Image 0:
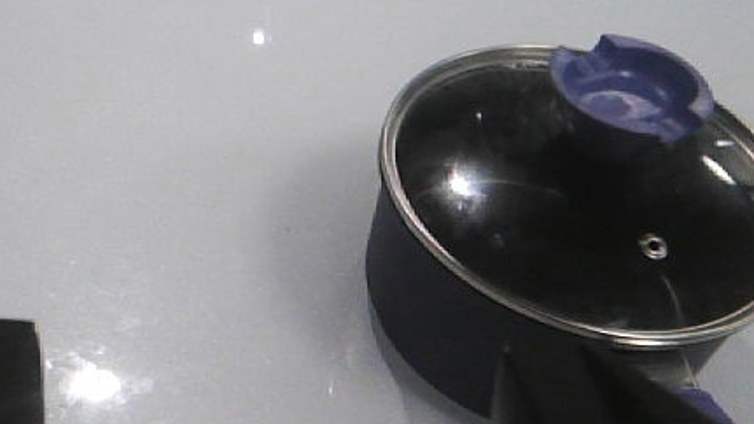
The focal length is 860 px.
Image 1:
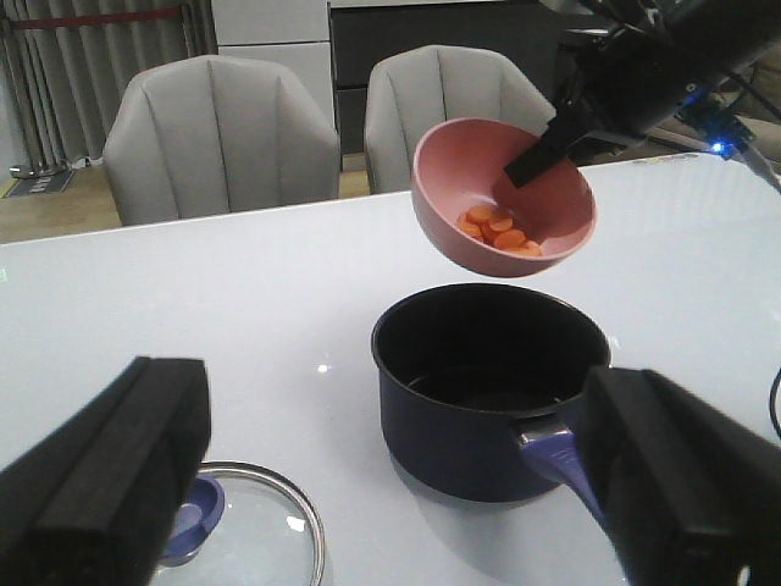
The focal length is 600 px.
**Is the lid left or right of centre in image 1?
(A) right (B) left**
(B)

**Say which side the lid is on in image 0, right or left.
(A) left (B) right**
(B)

